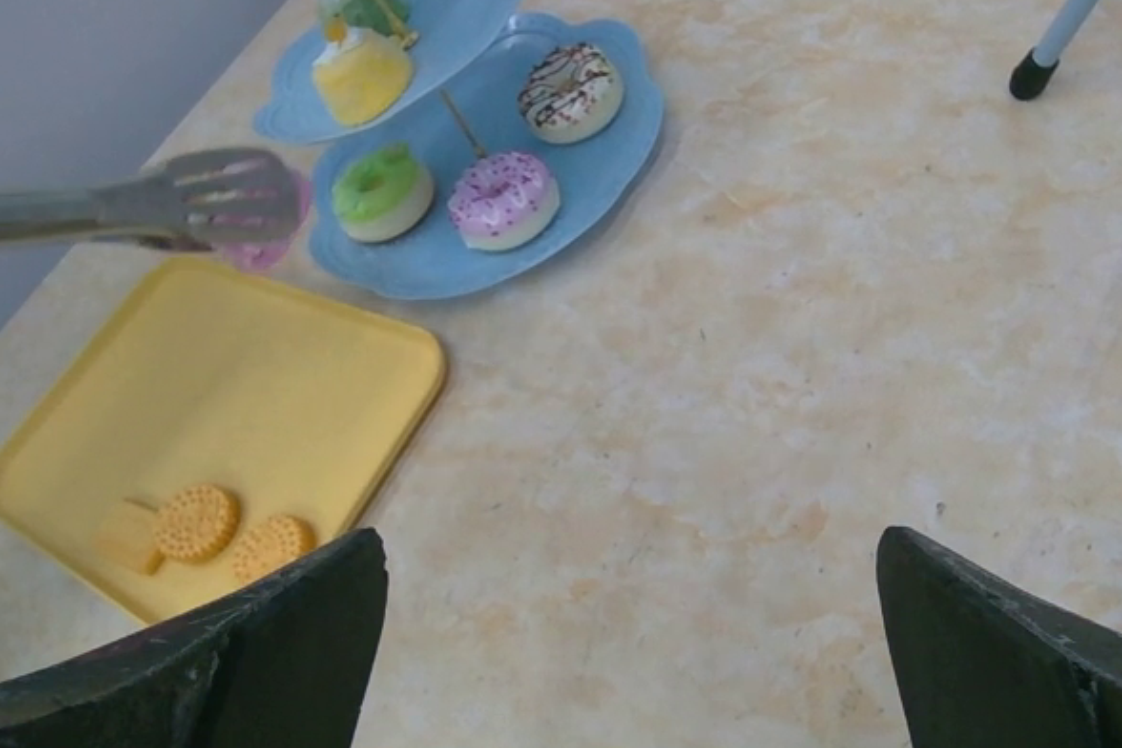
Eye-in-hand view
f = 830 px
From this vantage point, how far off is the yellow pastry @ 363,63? 44.4 cm
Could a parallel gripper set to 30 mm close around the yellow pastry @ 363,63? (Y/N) N
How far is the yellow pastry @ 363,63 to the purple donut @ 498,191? 10.1 cm
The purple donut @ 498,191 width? 6.5 cm
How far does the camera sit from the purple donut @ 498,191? 50.4 cm
